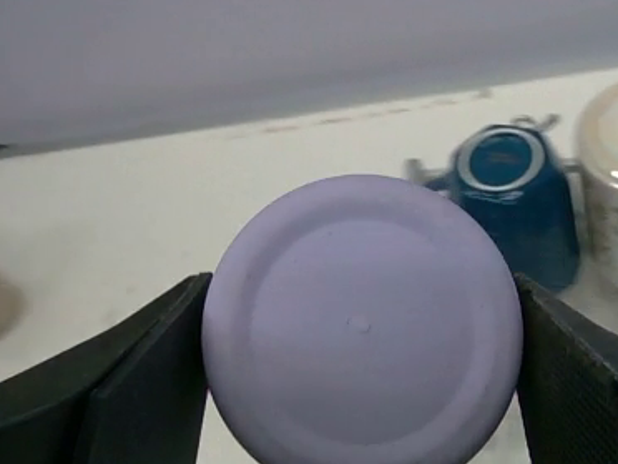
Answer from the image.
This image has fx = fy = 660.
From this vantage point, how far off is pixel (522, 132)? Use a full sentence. The depth at pixel (522, 132) is 378 millimetres.
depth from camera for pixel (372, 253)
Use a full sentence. The distance from the camera to pixel (372, 253) is 121 millimetres.
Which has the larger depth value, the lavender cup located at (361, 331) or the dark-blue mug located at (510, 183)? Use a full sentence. Depth comparison of the lavender cup located at (361, 331) and the dark-blue mug located at (510, 183): the farther is the dark-blue mug.
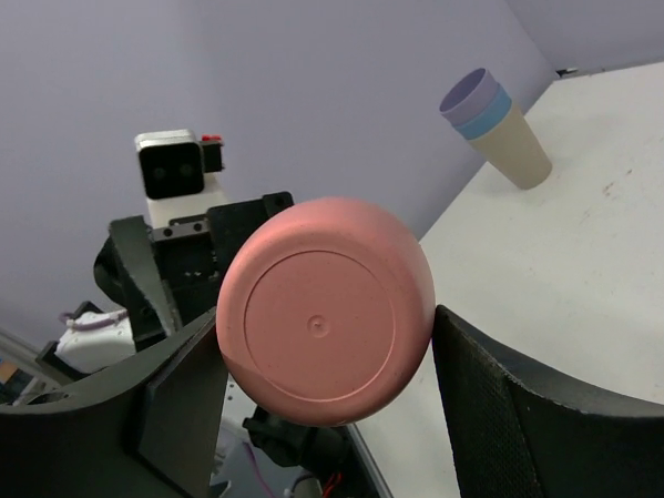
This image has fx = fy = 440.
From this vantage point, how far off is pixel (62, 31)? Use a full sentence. The depth at pixel (62, 31) is 644 millimetres.
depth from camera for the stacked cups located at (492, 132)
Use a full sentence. The distance from the camera to the stacked cups located at (492, 132) is 615 millimetres.
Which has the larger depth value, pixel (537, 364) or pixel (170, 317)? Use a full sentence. Depth comparison of pixel (537, 364) and pixel (170, 317): the farther is pixel (170, 317).
